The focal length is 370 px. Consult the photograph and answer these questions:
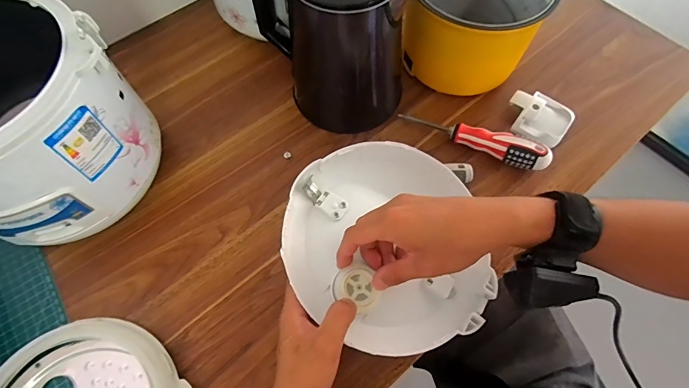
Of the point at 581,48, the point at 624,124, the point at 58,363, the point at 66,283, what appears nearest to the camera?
the point at 58,363

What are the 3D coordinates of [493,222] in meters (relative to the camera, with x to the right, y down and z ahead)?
(0.112, 0.022, 0.277)

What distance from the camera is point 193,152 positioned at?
481mm

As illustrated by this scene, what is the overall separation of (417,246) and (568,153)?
298 millimetres

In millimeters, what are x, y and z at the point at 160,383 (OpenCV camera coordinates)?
(-167, 172, 336)

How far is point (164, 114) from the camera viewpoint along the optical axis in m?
0.504

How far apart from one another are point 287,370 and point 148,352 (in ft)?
0.487

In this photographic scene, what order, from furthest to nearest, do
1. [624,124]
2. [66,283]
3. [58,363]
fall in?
[624,124] > [66,283] > [58,363]

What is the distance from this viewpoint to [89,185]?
351 millimetres

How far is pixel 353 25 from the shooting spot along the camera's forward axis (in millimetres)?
385

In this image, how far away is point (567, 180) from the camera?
1.456ft

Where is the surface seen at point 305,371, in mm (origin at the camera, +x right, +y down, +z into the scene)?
(-31, 138, 288)

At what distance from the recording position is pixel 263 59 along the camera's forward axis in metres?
0.535

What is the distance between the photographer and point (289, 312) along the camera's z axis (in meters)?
0.328

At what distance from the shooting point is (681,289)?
0.299m

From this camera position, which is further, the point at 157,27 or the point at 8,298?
the point at 157,27

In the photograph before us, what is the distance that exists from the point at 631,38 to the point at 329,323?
60.6 cm

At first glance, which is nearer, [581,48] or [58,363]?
[58,363]

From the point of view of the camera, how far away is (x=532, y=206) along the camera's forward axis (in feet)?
0.925

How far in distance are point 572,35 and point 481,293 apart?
43.6 cm

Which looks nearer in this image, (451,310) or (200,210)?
(451,310)

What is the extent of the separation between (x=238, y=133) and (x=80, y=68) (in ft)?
0.661

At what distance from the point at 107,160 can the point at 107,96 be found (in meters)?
0.060
